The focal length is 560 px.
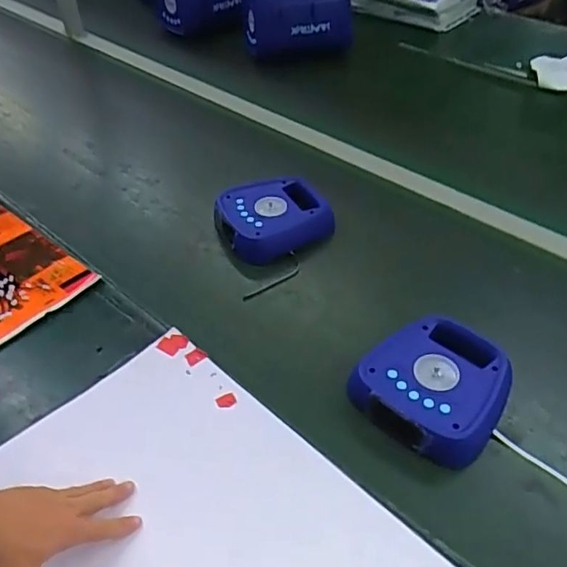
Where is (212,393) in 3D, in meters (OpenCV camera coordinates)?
(-0.085, 0.132, 0.671)

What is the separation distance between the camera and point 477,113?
1.230 meters

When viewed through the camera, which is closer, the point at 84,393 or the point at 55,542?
the point at 55,542

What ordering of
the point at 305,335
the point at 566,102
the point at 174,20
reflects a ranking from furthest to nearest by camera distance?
the point at 174,20, the point at 566,102, the point at 305,335

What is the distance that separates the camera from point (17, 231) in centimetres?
85.9

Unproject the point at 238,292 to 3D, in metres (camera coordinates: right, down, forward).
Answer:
(-0.064, 0.013, 0.806)

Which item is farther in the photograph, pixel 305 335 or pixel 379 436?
pixel 305 335

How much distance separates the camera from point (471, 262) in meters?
0.819

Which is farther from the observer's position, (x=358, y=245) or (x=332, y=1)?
(x=332, y=1)

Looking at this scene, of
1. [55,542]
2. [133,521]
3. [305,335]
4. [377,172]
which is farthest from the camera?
[377,172]

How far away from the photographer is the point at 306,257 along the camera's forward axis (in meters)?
0.847

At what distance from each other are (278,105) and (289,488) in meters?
0.760

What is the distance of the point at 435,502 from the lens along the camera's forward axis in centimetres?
59.2

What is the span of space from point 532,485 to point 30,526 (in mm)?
480

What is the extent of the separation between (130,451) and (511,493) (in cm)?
41.0

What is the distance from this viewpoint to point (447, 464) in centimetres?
59.9

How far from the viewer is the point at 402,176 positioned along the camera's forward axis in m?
0.983

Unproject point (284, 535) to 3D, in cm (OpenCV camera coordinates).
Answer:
(0.1, 24.8, 55.2)

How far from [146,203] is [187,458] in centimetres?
45.4

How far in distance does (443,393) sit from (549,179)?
82.4 centimetres

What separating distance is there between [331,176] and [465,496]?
58.7cm

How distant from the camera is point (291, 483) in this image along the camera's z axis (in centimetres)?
58.7

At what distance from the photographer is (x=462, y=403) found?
616mm
